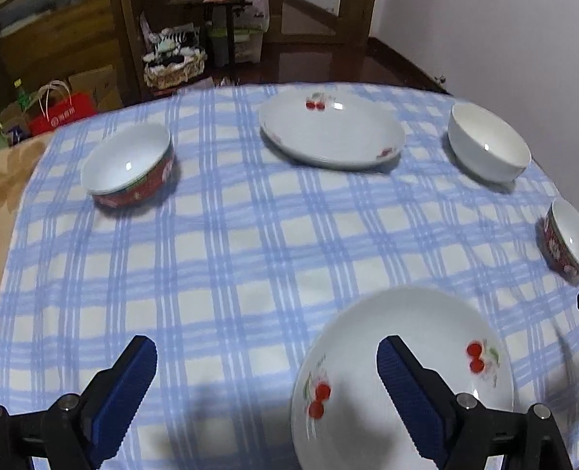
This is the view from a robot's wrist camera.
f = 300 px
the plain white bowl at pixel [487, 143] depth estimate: 14.9 inches.
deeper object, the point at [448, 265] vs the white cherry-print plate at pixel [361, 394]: The point at [448, 265].
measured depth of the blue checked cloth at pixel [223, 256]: 10.1 inches.
